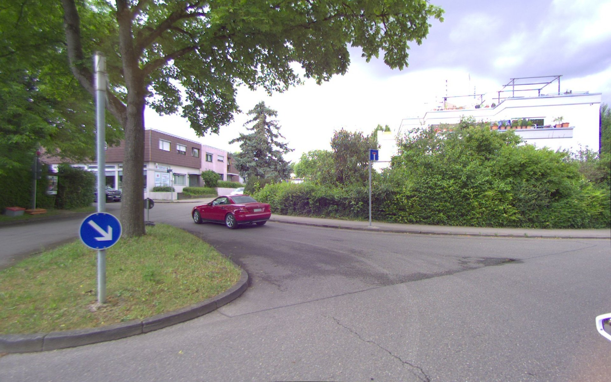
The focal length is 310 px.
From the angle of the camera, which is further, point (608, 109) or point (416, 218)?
point (608, 109)

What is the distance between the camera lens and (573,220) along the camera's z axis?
44.2ft

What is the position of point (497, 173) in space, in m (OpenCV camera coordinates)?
(8.10, -0.82, 13.39)

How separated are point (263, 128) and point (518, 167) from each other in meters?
16.9

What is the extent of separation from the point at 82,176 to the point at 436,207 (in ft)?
67.4

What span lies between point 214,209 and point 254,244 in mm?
4892

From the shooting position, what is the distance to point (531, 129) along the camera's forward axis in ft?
67.7

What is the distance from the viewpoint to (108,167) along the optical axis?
111 feet

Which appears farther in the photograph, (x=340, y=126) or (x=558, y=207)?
(x=340, y=126)

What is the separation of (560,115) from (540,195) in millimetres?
13706

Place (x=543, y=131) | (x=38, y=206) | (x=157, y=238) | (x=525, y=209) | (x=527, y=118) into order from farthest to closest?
(x=527, y=118) → (x=543, y=131) → (x=38, y=206) → (x=525, y=209) → (x=157, y=238)

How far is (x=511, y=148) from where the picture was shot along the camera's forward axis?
1338cm

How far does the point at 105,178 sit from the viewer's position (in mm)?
36918

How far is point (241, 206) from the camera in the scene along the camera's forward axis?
11.8 metres

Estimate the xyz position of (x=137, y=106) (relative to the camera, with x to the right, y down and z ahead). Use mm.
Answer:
(-4086, -1994, 7523)

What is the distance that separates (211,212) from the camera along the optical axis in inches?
505

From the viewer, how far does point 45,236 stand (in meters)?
9.14

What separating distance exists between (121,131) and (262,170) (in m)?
15.9

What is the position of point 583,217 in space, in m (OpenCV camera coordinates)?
(11.87, 0.99, 13.49)

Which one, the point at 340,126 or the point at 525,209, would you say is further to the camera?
the point at 340,126

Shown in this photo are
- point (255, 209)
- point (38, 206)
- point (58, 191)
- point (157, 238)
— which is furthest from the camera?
point (58, 191)

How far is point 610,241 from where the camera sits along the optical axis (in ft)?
32.2

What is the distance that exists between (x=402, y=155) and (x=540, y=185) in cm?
581
